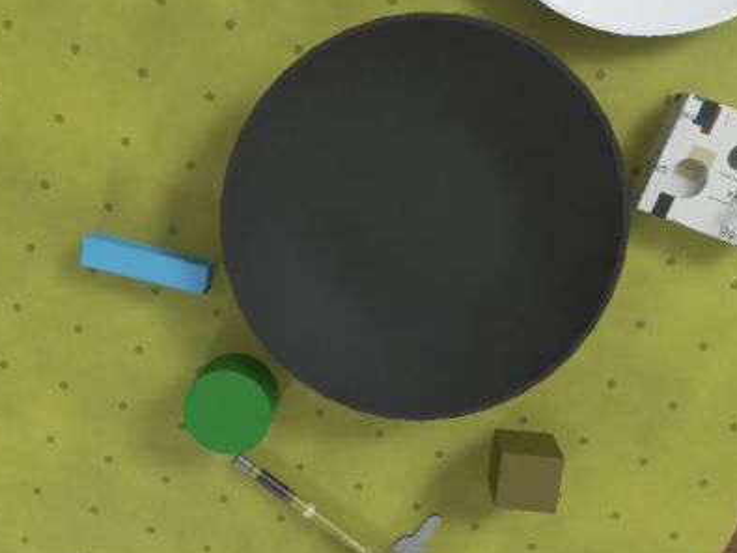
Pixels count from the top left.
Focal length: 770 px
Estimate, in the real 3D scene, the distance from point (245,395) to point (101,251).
10.3 centimetres
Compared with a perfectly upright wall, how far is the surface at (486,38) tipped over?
36 degrees
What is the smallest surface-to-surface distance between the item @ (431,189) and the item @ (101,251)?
2.3 centimetres
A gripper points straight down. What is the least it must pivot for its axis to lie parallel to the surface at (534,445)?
0 degrees
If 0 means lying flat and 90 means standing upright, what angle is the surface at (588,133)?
53 degrees
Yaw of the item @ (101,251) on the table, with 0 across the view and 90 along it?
14 degrees
